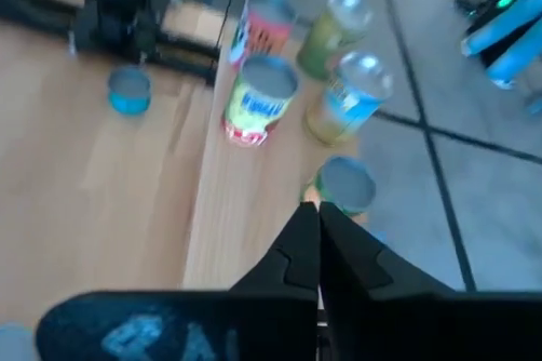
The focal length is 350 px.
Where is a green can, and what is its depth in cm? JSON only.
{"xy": [339, 29], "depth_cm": 43.9}
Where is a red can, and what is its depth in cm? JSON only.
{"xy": [267, 21], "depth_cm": 41.3}
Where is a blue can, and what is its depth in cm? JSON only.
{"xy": [127, 81], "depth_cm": 52.7}
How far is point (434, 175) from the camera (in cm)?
206.0
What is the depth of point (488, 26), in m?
2.830
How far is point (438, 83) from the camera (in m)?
2.651
